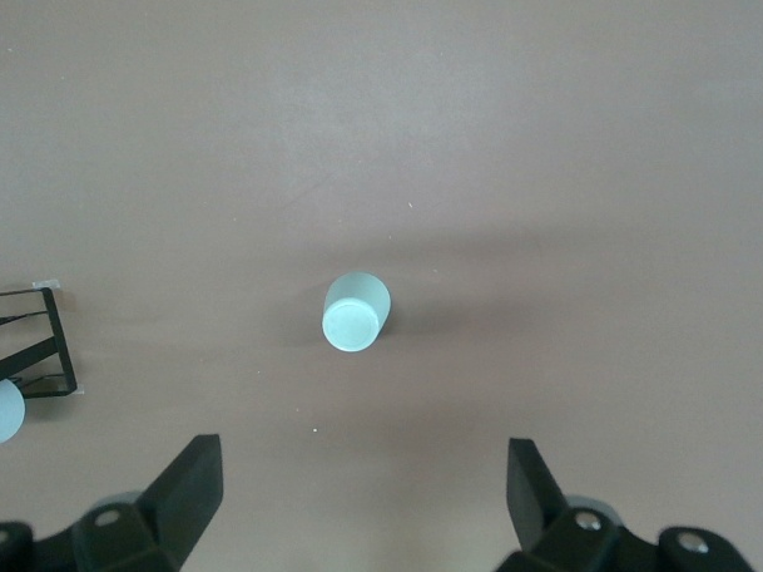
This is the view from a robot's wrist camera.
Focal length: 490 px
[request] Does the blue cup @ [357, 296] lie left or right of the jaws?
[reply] Left.
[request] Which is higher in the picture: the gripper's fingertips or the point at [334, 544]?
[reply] The gripper's fingertips.
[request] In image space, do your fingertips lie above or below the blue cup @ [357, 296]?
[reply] Below.
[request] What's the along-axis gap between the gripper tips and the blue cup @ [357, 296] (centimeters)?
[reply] Approx. 32.6 centimeters.
